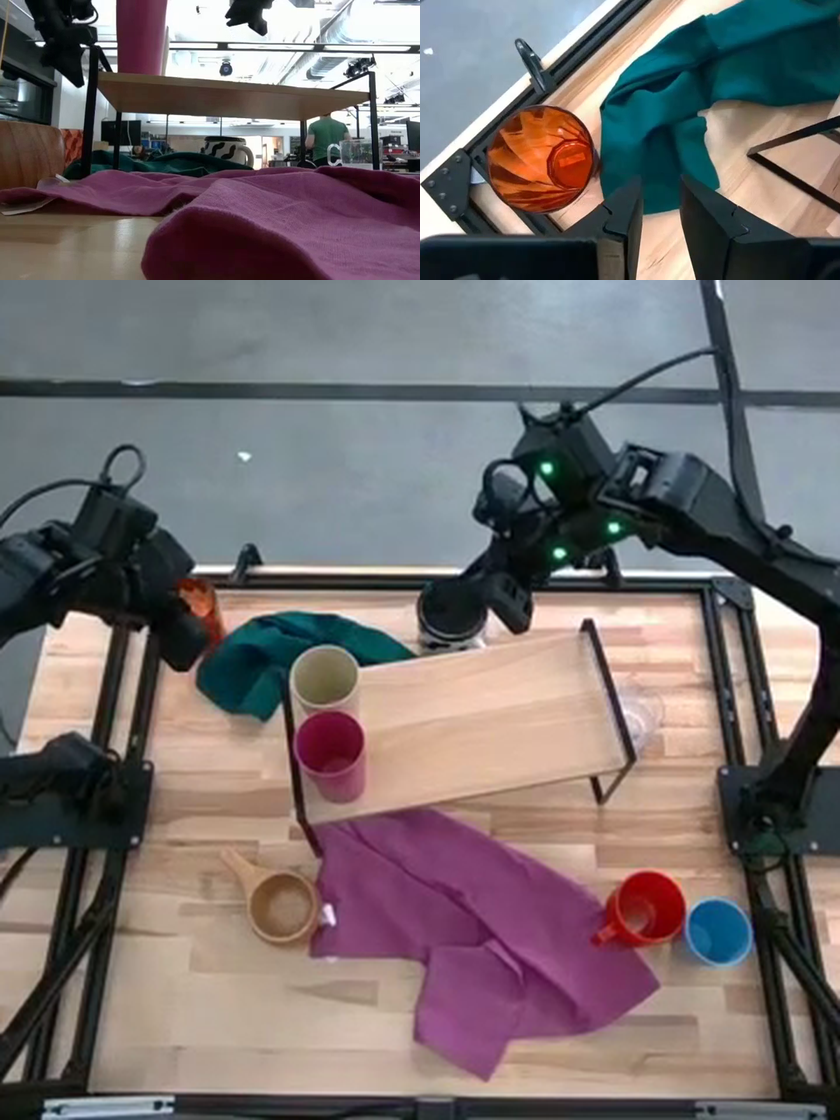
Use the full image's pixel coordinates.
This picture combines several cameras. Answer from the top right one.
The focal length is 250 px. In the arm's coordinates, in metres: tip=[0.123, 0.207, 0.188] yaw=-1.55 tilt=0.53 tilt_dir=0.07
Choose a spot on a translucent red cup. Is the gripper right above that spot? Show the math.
Translucent red cup: at (543, 158)
Spot straight below the gripper: (655, 187)
Gap right in the picture ≈ -0.128 m
Gap up in the picture ≈ 0.032 m
Picture right, in the arm's axes = (cos(yaw), sin(yaw)) = (cos(-1.55), sin(-1.55)) = (0.021, -1.000)
Picture up, in the arm's axes = (-sin(yaw), cos(yaw)) = (1.000, 0.021)
Move = gap right × picture right + gap up × picture up = -0.128 × (0.021, -1.000) + 0.032 × (1.000, 0.021) = (0.029, 0.129) m
New position = tip + move = (0.123, 0.207) + (0.029, 0.129) = (0.152, 0.336) m
Distance to move = √(0.029² + 0.129²) = 0.132 m
Lined up (within 0.02 m)? 0.132 ≥ 0.02, so no
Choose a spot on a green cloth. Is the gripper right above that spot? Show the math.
Green cloth: at (718, 86)
Spot straight below the gripper: (655, 187)
Gap right in the picture ≈ 0.071 m
Gap up in the picture ≈ 0.114 m
Picture right, in the arm's axes = (cos(yaw), sin(yaw)) = (cos(-1.55), sin(-1.55)) = (0.021, -1.000)
Picture up, in the arm's axes = (-sin(yaw), cos(yaw)) = (1.000, 0.021)
Move = gap right × picture right + gap up × picture up = 0.071 × (0.021, -1.000) + 0.114 × (1.000, 0.021) = (0.115, -0.069) m
New position = tip + move = (0.123, 0.207) + (0.115, -0.069) = (0.238, 0.138) m
Distance to move = √(0.115² + (-0.069)²) = 0.134 m
Lined up (within 0.02 m)? 0.134 ≥ 0.02, so no
